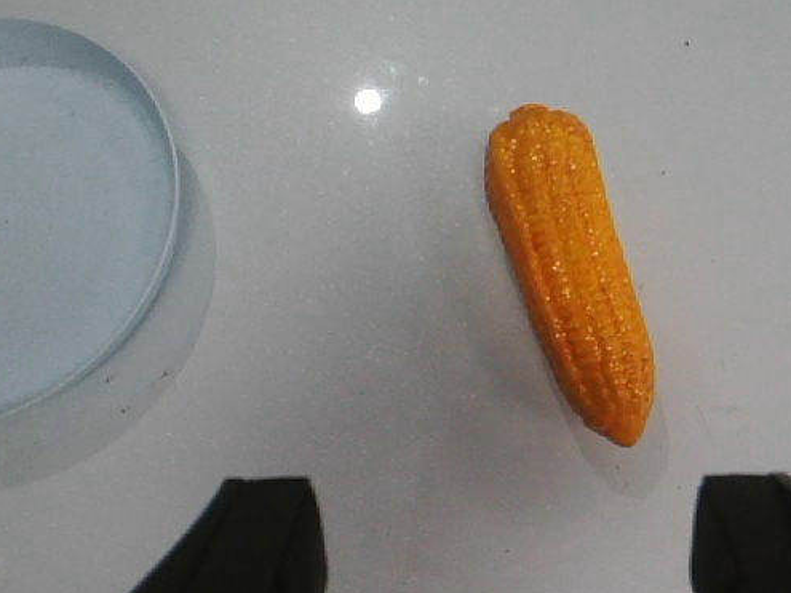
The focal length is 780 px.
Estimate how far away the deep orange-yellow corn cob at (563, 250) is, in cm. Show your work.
Actual size ~ 13.5 cm
Endpoints: (522, 108), (619, 442)
Apparent size = sqrt((619 - 522)**2 + (442 - 108)**2) = 348 px
Depth = focal length * actual size / apparent size = 780 * 13.5 / 348 = 30.3 cm
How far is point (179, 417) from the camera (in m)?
0.32
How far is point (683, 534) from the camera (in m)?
0.30
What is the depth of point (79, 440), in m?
0.32
